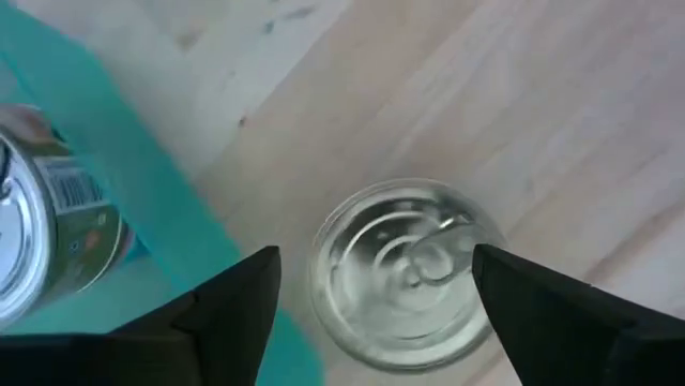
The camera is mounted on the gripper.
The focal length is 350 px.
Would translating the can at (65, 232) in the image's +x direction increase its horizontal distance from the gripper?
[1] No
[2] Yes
1
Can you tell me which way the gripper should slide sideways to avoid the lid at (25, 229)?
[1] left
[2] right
2
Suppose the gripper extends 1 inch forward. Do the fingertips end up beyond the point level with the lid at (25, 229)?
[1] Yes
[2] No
1
